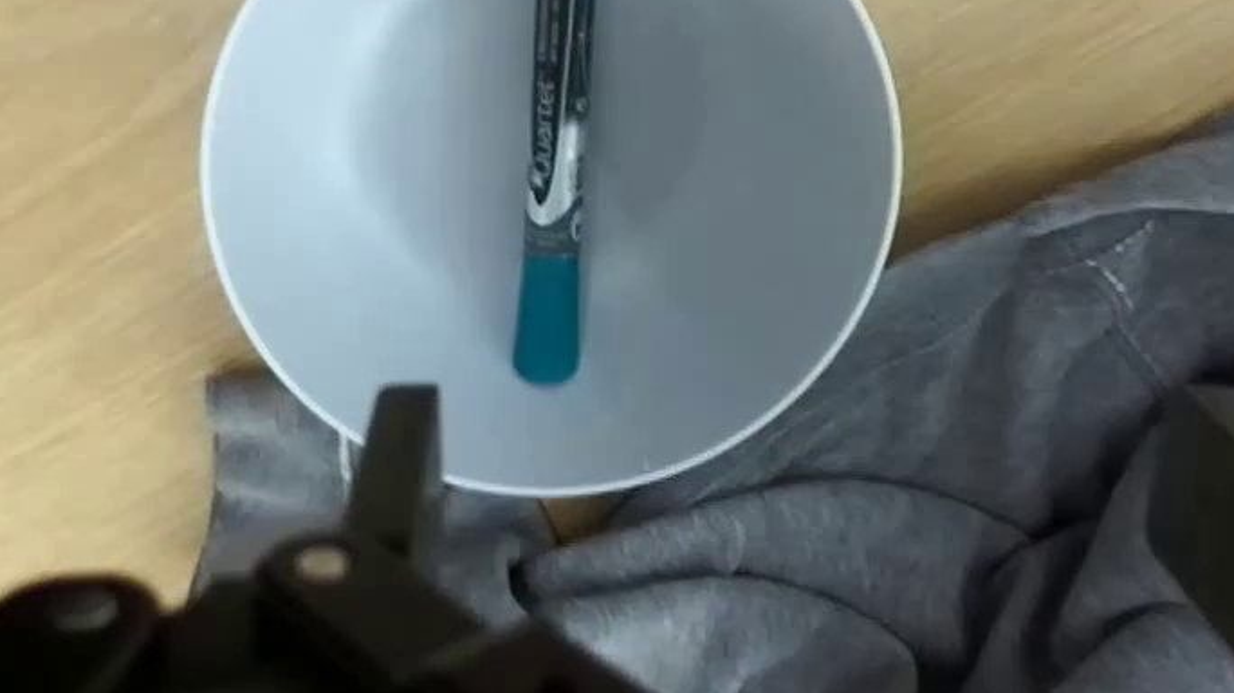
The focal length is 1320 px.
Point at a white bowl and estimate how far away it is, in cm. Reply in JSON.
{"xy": [758, 154], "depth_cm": 36.7}
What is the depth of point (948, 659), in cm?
42.7
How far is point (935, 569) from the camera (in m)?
0.423
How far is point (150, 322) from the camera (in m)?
0.396
